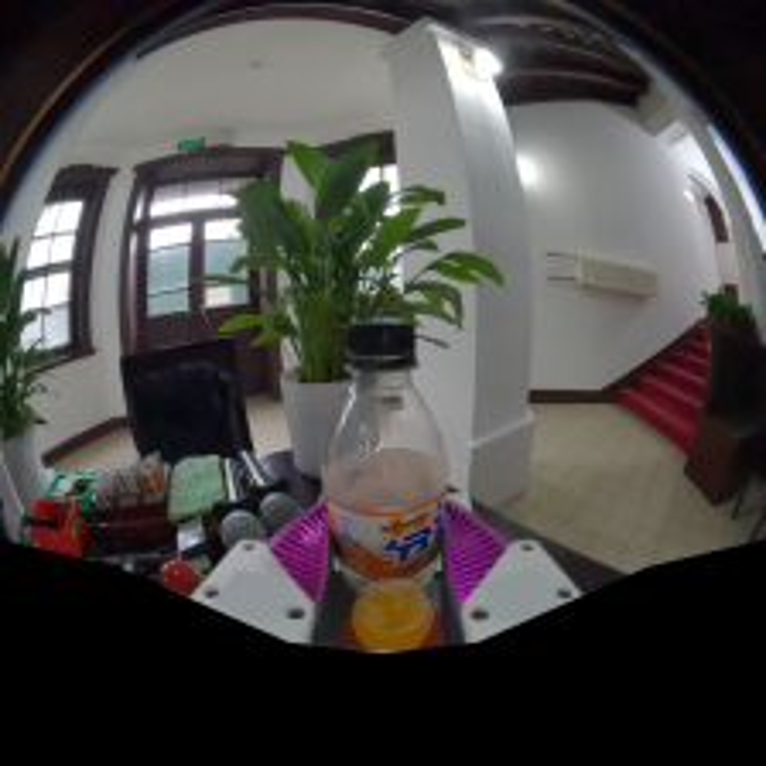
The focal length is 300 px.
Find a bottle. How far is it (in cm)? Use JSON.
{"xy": [384, 466], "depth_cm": 10.2}
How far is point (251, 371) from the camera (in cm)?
325.2
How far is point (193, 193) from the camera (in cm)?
234.4
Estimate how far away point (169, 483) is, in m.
0.30
